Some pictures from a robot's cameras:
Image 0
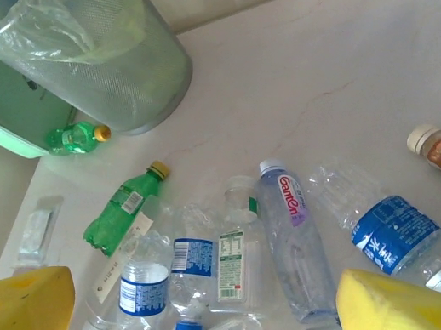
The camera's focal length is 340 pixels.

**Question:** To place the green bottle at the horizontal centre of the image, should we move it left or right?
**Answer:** right

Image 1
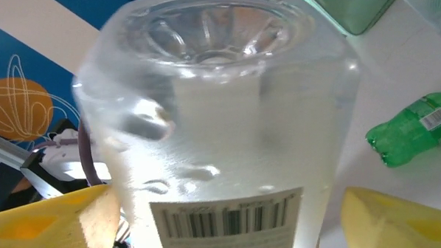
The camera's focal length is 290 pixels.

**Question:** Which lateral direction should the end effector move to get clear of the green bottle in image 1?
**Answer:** left

